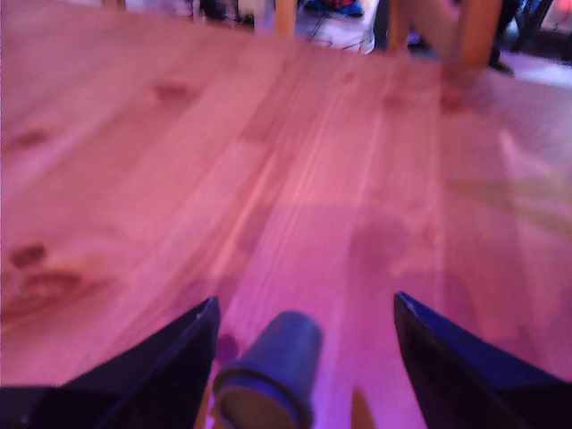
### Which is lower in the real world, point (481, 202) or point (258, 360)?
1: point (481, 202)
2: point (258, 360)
1

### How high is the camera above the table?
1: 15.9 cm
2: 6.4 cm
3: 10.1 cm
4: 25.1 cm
1

